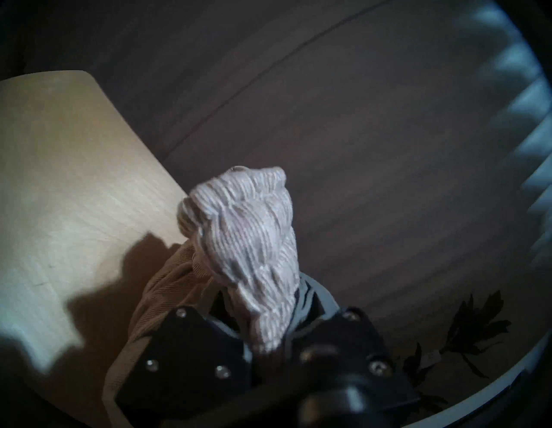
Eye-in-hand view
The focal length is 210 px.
Operator: Depth reading at the gathered waistband at (251, 239), in centimeters? Just the number.
Robot: 7.7
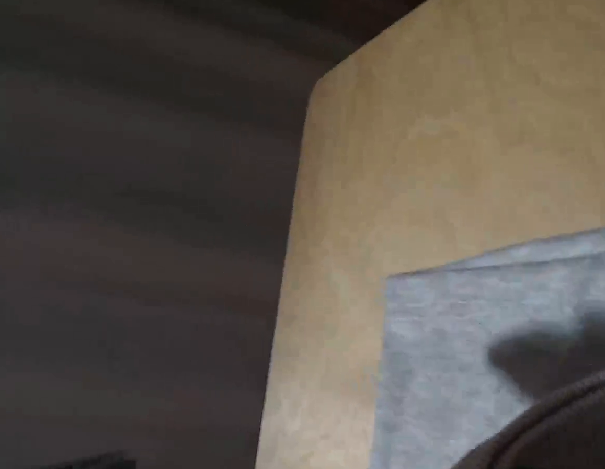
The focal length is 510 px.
Operator: Depth reading at the surface at (61, 174), in centimeters? Just the number.
Robot: 75.8
